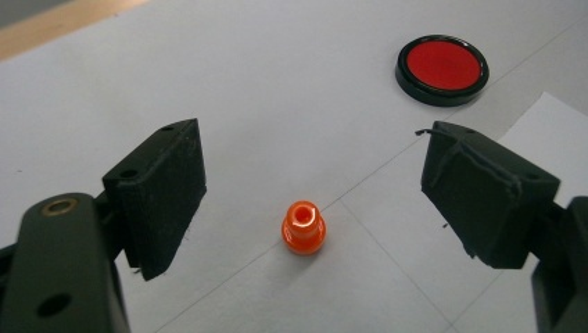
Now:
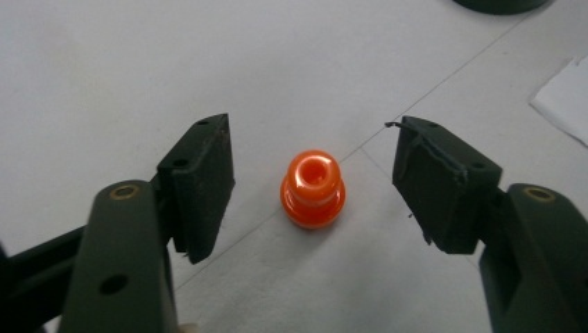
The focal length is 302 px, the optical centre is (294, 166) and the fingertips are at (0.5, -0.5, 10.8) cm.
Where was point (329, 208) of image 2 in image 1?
[314, 240]
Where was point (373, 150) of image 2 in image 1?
[349, 201]
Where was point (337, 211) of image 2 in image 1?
[320, 242]
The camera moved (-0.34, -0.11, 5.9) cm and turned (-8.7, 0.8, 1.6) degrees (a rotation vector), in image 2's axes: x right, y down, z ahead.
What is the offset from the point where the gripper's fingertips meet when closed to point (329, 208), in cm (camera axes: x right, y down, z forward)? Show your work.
Match in image 1: (314, 240)
Lens distortion: small
With the camera's turn undone = (314, 240) rotated by (8.7, -0.8, -1.6) degrees = (311, 192)
Shift in x = 311 - 329 = -18 px
Pixels from centre = 311 - 294 = 17 px
Depth = (focal length * move right - pixels from centre * move ahead) / shift = (302 * (-0.34) - 17 * 5.9) / (-18) = (-102.68 - 100.3) / (-18) = -202.98 / (-18) = 11.3 cm
Right of the camera = (x - centre x) * depth / focal length = (329 - 294) * 11.3 / 302 = 1.3 cm
Down from the camera = (y - centre y) * depth / focal length = (208 - 166) * 11.3 / 302 = 1.6 cm
Offset = (right, down, depth) - fingertips = (1.3, 1.6, 11.3) - (0.5, -0.5, 10.8) = (0.8, 2.1, 0.5) cm
If I closed now, would that point be between the fingertips? no
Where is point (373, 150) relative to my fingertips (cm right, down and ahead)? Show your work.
Match in image 1: (349, 201)
Lens distortion: small
With the camera's turn undone = (349, 201) rotated by (8.7, -0.8, -1.6) degrees = (345, 153)
Shift in x = 345 - 373 = -28 px
Pixels from centre = 345 - 294 = 51 px
Depth = (focal length * move right - pixels from centre * move ahead) / shift = (302 * (-0.34) - 51 * 5.9) / (-28) = (-102.68 - 300.9) / (-28) = -403.58 / (-28) = 14.4 cm
Right of the camera = (x - centre x) * depth / focal length = (373 - 294) * 14.4 / 302 = 3.8 cm
Down from the camera = (y - centre y) * depth / focal length = (150 - 166) * 14.4 / 302 = -0.8 cm
Offset = (right, down, depth) - fingertips = (3.8, -0.8, 14.4) - (0.5, -0.5, 10.8) = (3.3, -0.3, 3.6) cm
If I closed now, would that point be between the fingertips? no
